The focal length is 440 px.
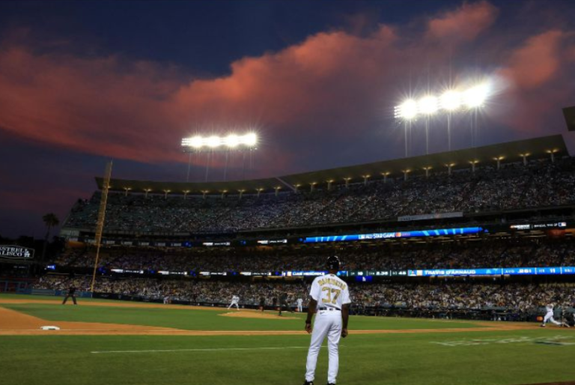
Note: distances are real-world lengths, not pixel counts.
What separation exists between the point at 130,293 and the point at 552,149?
2400 inches

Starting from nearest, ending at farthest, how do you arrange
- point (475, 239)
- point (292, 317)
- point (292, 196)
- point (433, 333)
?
point (433, 333), point (292, 317), point (475, 239), point (292, 196)

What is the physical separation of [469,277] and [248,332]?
3736 cm

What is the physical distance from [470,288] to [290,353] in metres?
39.8

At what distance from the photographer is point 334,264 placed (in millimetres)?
7363

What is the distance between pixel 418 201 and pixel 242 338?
45750 millimetres

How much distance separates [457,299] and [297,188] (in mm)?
38388

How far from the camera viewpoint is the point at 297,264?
204 feet

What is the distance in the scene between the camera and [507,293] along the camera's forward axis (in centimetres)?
4253

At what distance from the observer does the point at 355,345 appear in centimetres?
1387

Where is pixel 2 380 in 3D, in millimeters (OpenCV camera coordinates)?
(-4194, 2772, 6488)

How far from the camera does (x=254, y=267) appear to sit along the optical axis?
6562cm

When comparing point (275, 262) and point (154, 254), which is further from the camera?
point (154, 254)

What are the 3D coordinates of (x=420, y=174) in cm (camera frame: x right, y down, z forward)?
(1968, -260, 6525)

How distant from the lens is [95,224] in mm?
78500

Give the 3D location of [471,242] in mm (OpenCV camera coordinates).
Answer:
(21869, 5924, 52438)

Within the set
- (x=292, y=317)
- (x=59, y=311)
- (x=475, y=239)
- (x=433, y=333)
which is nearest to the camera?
(x=433, y=333)

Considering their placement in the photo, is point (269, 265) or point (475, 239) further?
point (269, 265)

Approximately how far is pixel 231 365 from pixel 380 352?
5.03 meters

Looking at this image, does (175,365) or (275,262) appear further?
(275,262)

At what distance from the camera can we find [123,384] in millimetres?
6492

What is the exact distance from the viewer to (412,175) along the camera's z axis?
66.1 m

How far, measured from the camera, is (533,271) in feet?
137
